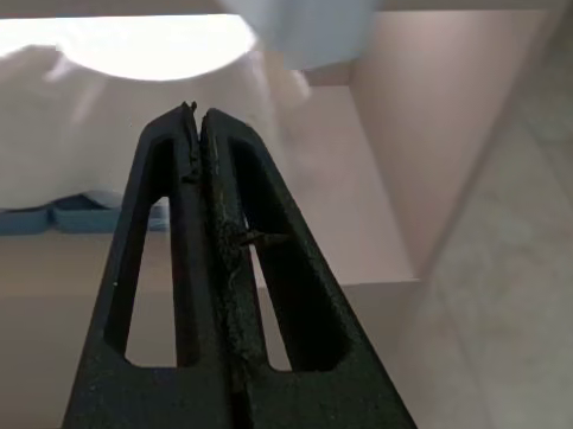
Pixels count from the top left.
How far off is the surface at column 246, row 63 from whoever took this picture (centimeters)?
80.2 centimeters
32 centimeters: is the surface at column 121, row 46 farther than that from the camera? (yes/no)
yes
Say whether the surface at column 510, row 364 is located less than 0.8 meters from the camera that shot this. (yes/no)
no
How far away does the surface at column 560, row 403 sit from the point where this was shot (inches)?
53.8 inches
